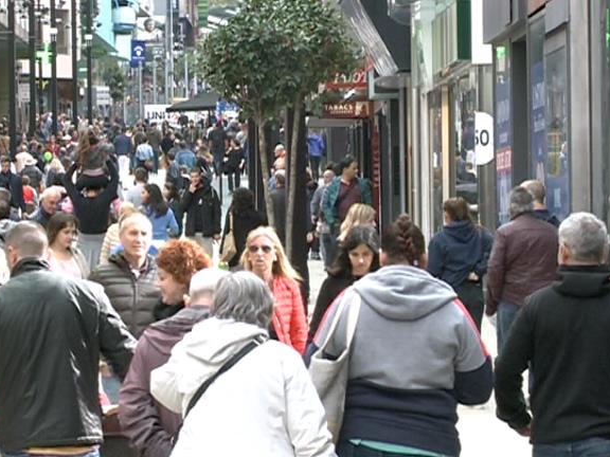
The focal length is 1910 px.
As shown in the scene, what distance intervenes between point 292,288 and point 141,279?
1087 mm

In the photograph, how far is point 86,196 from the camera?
18.5 metres

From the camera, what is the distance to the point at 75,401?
7.91 meters

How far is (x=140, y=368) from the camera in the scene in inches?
297

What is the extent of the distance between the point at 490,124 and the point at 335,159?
117ft

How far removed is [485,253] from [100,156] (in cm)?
545

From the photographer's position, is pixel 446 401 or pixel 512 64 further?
pixel 512 64

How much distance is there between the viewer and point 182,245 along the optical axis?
8.83m

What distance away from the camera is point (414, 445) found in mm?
7058

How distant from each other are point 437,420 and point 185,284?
6.94 ft

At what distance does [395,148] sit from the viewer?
35.5 meters

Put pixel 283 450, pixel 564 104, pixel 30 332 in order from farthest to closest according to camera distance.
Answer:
pixel 564 104 > pixel 30 332 > pixel 283 450

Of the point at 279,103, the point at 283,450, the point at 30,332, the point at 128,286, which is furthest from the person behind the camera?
the point at 279,103

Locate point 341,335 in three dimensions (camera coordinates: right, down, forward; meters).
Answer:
(0.14, 0.41, 7.26)

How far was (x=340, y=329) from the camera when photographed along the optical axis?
7261 millimetres

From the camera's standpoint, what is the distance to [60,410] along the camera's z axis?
25.9ft

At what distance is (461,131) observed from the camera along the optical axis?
24.9m

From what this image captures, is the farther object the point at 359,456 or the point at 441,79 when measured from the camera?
the point at 441,79

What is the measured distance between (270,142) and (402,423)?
2336cm

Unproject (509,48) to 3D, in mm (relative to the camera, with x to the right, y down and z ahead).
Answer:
(2117, -1866, 19664)

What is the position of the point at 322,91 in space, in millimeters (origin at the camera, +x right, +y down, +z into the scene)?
(263, -2064, 28671)

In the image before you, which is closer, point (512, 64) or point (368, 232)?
point (368, 232)

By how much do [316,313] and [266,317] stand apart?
3.33 m
